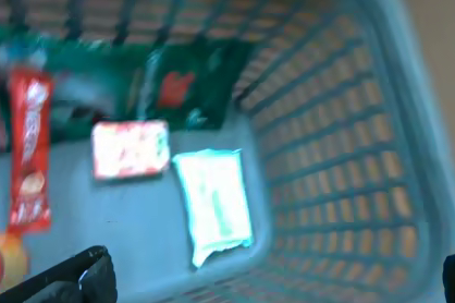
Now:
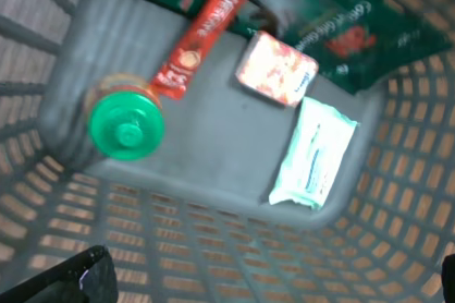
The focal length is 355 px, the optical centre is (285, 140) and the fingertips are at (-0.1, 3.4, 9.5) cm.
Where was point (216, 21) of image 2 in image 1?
[33, 138]
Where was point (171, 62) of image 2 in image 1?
[17, 196]
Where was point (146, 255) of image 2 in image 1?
out of view
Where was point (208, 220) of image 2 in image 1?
out of view
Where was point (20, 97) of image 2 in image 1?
out of view
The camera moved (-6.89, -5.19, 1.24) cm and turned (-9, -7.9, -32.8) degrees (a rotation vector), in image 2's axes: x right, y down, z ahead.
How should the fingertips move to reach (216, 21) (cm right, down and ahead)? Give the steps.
Match in image 1: (33, 138)
Lens distortion: small
With the camera's turn undone = (33, 138) rotated by (9, 7.9, 32.8) degrees = (143, -32)
Parallax in x = 143 - 216 = -73 px
Pixels from centre = 143 - 285 = -142 px
Depth = (focal length * move right - pixels from centre * move ahead) / parallax = (355 * (-6.89) - (-142) * 1.24) / (-73) = (-2445.95 - (-176.08)) / (-73) = -2269.87 / (-73) = 31.1 cm
Right of the camera = (x - centre x) * depth / focal length = (216 - 285) * 31.1 / 355 = -6.0 cm
Down from the camera = (y - centre y) * depth / focal length = (21 - 140) * 31.1 / 355 = -10.4 cm
Offset = (right, down, depth) - fingertips = (-6.0, -10.4, 31.1) - (-0.1, 3.4, 9.5) = (-5.9, -13.8, 21.6) cm
If I closed now, would that point be between the fingertips? no
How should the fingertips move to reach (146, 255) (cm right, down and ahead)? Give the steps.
Match in image 1: out of view, so can't triangulate
Estimated depth ≈ 23.7 cm
Right of the camera ≈ -9.4 cm
Down from the camera ≈ 7.8 cm
Offset = (right, down, depth) - fingertips = (-9.4, 7.8, 23.7) - (-0.1, 3.4, 9.5) = (-9.3, 4.4, 14.2) cm
If I closed now, would that point be between the fingertips? no
